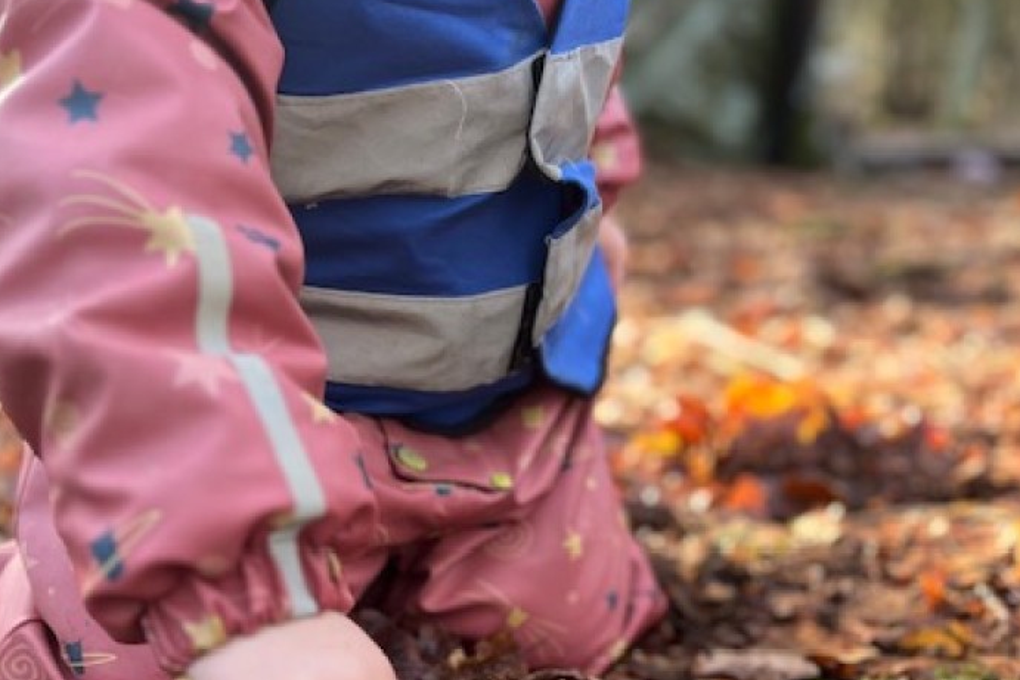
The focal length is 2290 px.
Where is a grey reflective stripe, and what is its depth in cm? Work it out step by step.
Pixel: (267, 412)
Endpoints: (198, 217), (315, 614)
Apparent size = √((315 − 198)² + (614 − 217)²) = 414 px
Real size ≈ 12.4 cm
Distance from the camera = focal length × real size / apparent size = 2290 × 12.4 / 414 = 68.6 cm
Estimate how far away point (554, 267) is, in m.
0.906
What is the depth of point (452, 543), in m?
0.979
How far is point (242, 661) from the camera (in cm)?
68.2
